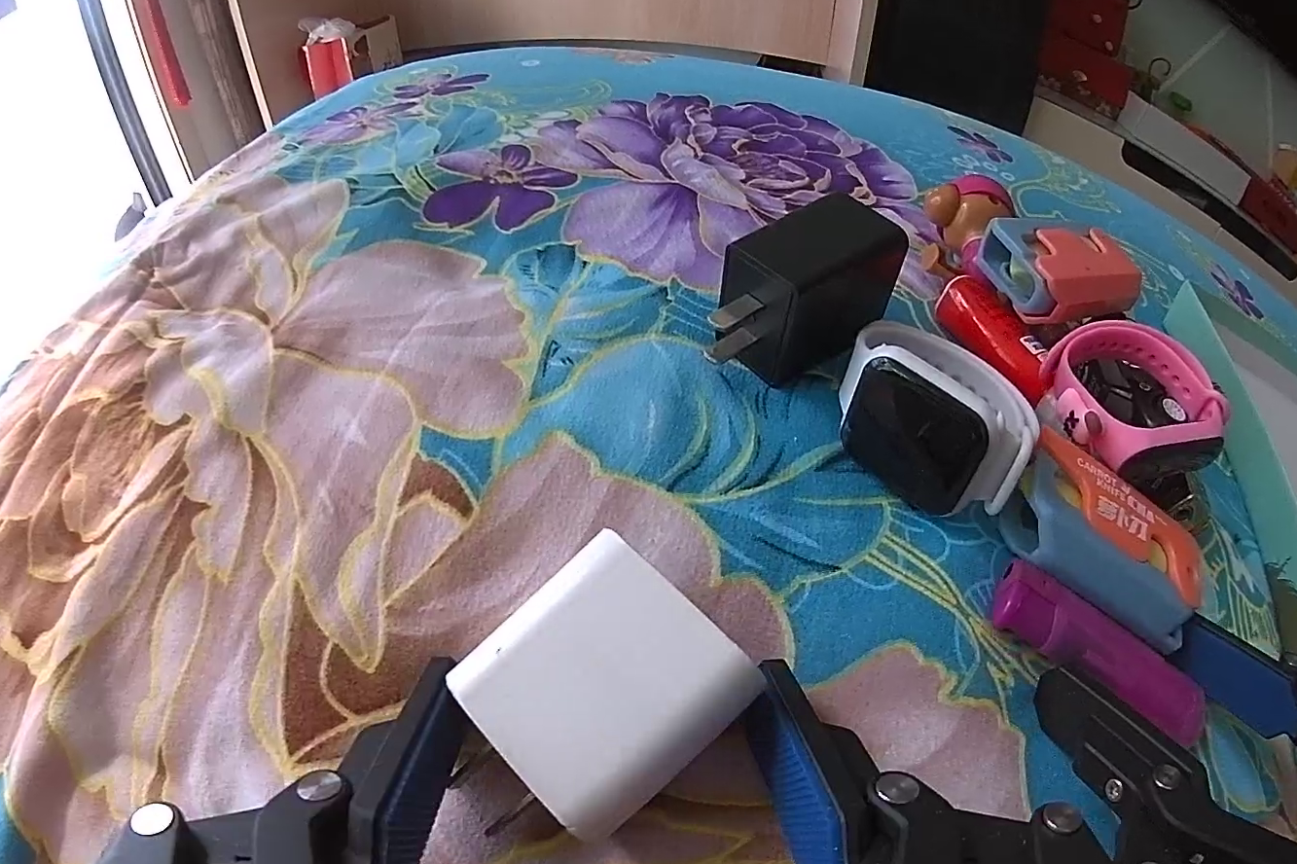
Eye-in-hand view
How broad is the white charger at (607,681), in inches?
1.6 inches.
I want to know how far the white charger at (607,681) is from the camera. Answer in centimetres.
9.6 centimetres.
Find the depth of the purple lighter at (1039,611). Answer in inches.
4.3 inches.
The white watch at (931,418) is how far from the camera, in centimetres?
12.3 centimetres.
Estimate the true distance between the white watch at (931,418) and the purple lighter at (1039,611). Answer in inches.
2.1 inches.
